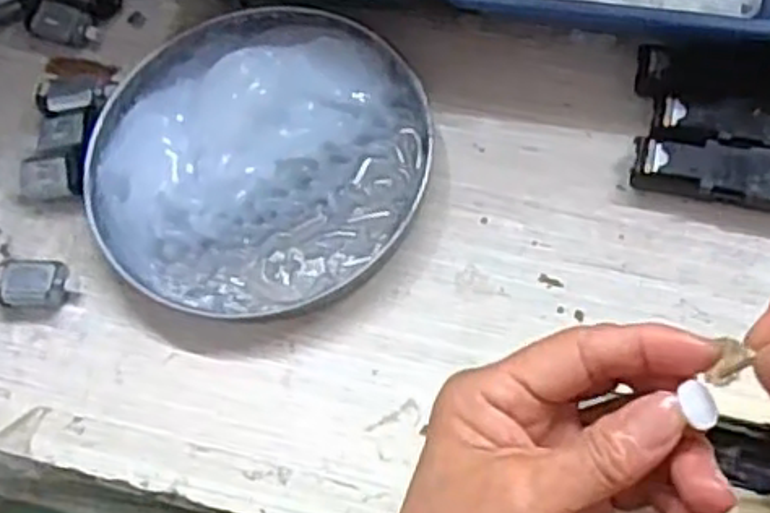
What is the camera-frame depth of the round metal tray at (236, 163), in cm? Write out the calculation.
Edge pixels: (85, 163), (432, 163)
Actual size across the view ≈ 15.0 cm
Size in the image = 432 - 85 = 347 px
Focal length ≈ 930 px
Distance from the camera = focal length * actual size / size in the image = 930 * 15.0 / 347 = 40.2 cm
